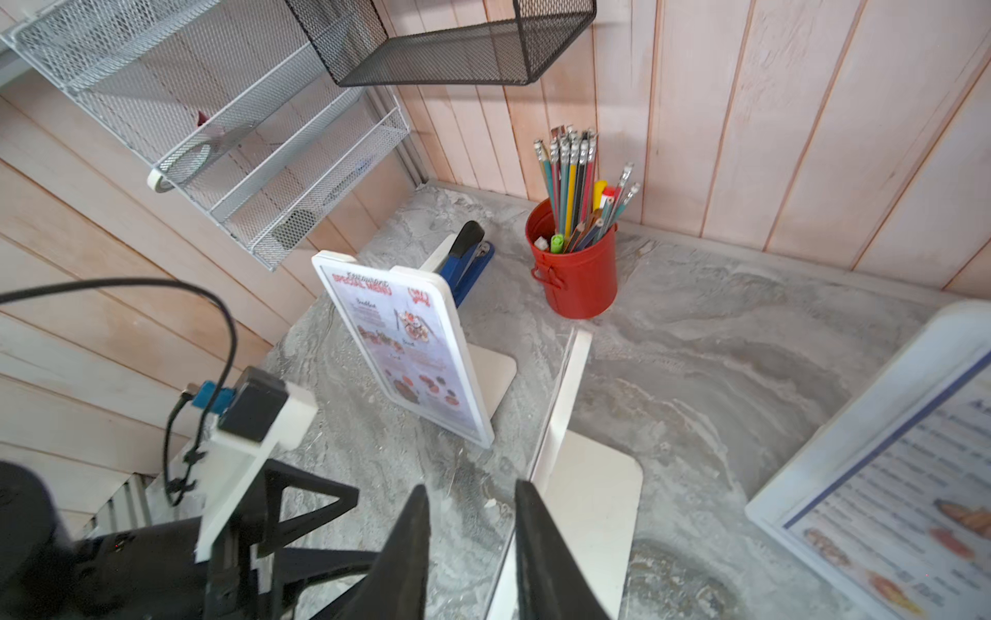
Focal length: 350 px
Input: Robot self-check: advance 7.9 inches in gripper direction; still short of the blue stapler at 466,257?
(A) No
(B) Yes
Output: (B)
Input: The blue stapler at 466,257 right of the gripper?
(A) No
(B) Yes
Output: (A)
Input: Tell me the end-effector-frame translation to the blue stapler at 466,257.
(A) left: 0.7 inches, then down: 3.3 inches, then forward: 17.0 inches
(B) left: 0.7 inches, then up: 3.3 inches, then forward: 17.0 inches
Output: (A)
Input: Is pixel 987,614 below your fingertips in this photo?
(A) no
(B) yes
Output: (B)
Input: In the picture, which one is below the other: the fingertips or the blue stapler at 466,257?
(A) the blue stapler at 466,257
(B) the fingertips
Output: (B)
